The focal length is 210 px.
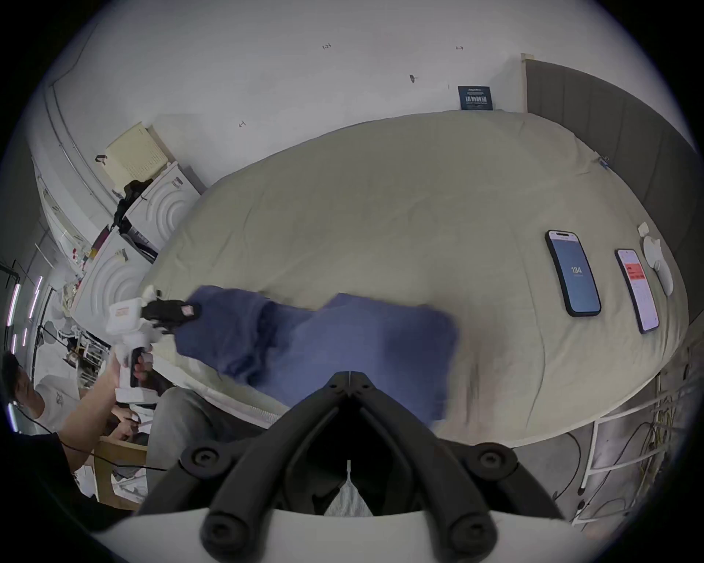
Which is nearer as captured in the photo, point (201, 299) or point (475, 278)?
point (475, 278)

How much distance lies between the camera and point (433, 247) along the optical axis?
303 millimetres

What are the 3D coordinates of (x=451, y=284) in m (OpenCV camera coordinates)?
(0.134, 0.004, 0.263)

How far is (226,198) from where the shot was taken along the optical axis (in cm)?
80.2

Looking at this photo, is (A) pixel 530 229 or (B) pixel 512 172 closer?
(A) pixel 530 229

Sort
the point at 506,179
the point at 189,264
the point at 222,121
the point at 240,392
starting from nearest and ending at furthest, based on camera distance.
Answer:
1. the point at 240,392
2. the point at 506,179
3. the point at 189,264
4. the point at 222,121

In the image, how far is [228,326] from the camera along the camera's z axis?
0.923 feet

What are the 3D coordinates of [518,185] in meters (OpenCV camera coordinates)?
(0.340, -0.198, 0.308)

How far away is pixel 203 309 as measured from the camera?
29.9 centimetres

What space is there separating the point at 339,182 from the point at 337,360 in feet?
1.450

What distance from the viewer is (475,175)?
0.362 metres

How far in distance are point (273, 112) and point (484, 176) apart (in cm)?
115.1

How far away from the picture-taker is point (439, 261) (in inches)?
11.30

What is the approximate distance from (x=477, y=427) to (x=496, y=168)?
49.9 centimetres

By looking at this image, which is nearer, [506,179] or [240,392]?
[240,392]

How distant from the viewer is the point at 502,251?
258 mm

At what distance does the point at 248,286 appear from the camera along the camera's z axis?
1.281ft

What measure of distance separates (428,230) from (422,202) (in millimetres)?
74

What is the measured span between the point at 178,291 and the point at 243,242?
0.957 ft

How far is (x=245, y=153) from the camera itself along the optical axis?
1.091 metres

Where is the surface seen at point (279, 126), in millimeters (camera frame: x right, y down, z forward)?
(-421, -901, 940)

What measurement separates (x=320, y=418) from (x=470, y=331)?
0.727 feet

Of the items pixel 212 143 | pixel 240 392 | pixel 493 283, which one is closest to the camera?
pixel 493 283
